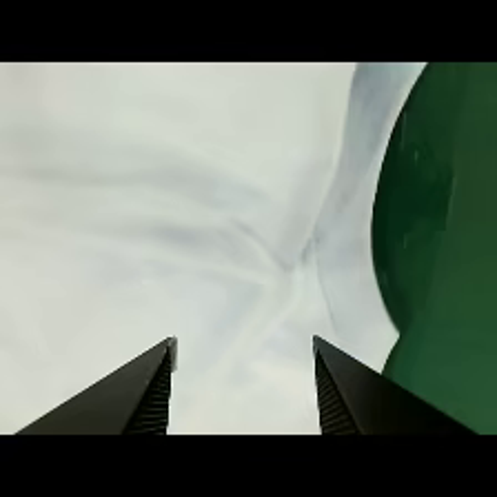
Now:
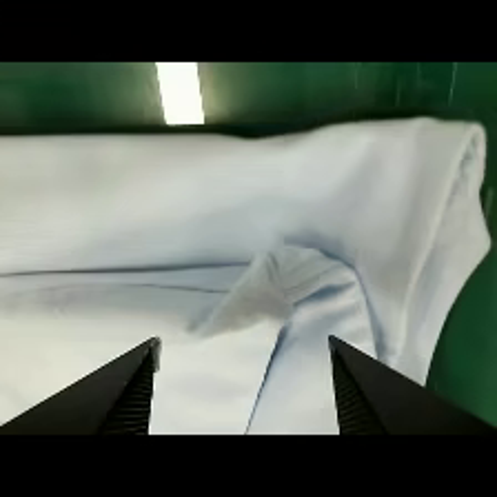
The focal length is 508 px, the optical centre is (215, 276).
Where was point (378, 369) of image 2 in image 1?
on the gripper
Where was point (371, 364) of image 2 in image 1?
on the gripper
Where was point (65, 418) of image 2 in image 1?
on the gripper
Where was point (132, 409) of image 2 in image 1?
on the gripper
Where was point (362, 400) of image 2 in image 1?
on the gripper
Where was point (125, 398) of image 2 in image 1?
on the gripper
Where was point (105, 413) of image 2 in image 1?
on the gripper
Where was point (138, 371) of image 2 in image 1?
on the gripper
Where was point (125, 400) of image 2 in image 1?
on the gripper
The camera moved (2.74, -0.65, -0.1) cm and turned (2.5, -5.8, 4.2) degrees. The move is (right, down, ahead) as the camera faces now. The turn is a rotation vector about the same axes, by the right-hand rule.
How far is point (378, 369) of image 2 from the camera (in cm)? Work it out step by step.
In image 1: it moves with the camera, so can't triangulate
Depth ≈ 13.6 cm
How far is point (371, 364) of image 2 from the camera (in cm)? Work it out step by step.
In image 1: it moves with the camera, so can't triangulate
Depth ≈ 13.9 cm
